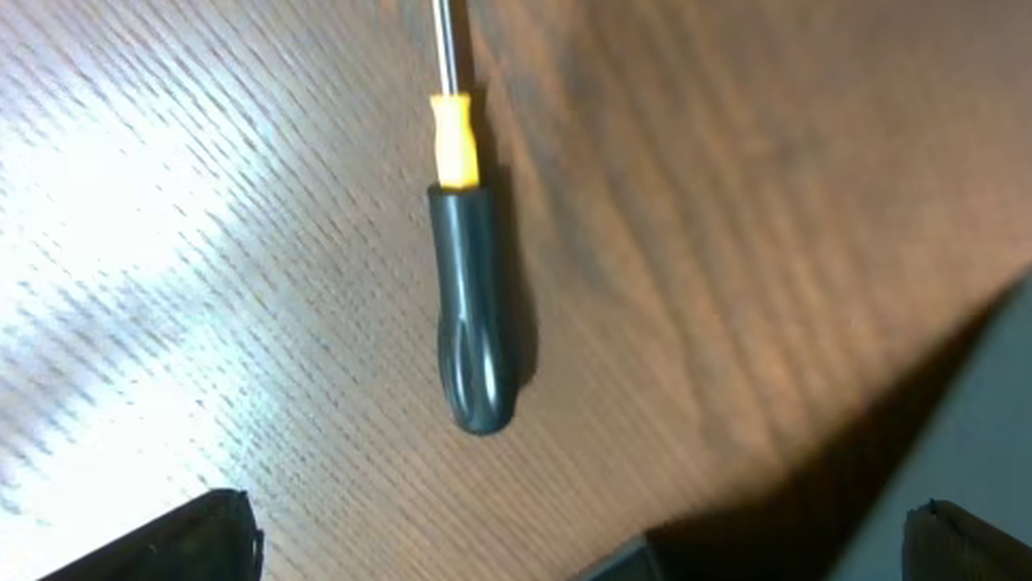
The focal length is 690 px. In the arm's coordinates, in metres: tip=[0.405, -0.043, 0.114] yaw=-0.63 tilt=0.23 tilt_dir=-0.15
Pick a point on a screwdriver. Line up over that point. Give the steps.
Screwdriver: at (477, 360)
Spot straight below the gripper: (505, 281)
Offset right in the image: about -0.009 m
Offset up in the image: about -0.021 m
Image right, in the arm's axes = (cos(yaw), sin(yaw)) = (cos(-0.63), sin(-0.63)) = (0.808, -0.589)
Image up, in the arm's axes = (-sin(yaw), cos(yaw)) = (0.589, 0.808)
Move = offset right * image right + offset up * image up = -0.009 * (0.808, -0.589) + (-0.021) * (0.589, 0.808) = (-0.020, -0.012) m
Goal = tip + move = (0.405, -0.043) + (-0.020, -0.012) = (0.385, -0.055) m
Length of the move = sqrt((-0.020)^2 + (-0.012)^2) = 0.023 m
Lined up before moving (within 0.02 m)? 0.023 >= 0.02, so no
